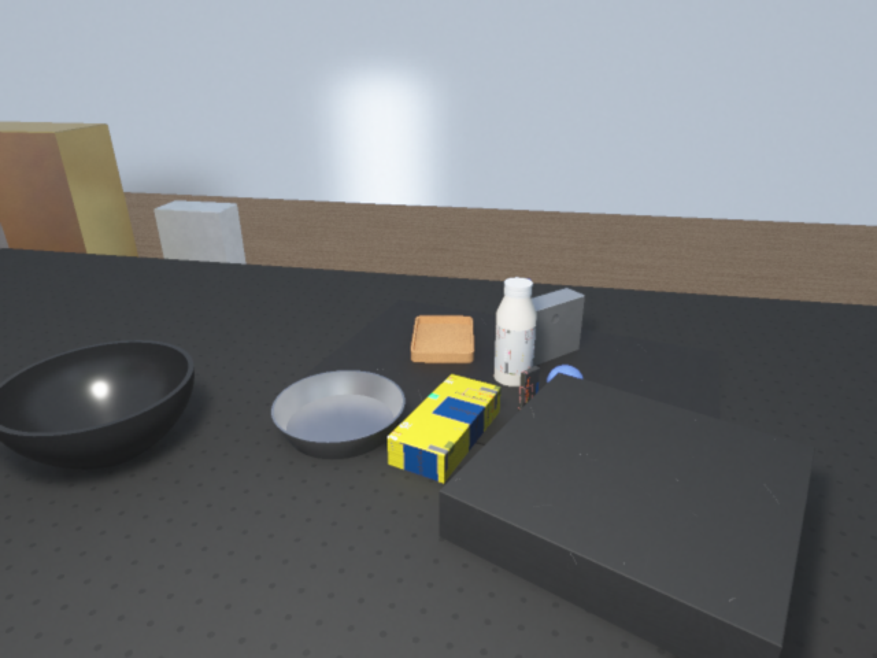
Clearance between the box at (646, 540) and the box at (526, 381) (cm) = 1.6
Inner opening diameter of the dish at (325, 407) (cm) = 12.9
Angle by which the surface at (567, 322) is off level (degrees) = 90
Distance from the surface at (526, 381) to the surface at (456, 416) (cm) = 8.9
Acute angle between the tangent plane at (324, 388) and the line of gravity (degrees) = 25
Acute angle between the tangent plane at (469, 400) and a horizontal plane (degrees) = 0
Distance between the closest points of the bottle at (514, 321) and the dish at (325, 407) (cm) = 12.6
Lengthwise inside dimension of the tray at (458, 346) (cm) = 10.7
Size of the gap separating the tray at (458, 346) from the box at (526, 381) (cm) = 12.0
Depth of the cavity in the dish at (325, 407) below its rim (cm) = 2.4
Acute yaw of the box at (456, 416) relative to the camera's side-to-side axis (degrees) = 62
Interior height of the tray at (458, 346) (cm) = 1.1
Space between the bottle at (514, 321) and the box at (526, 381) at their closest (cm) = 4.5
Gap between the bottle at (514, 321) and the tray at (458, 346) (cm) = 3.8
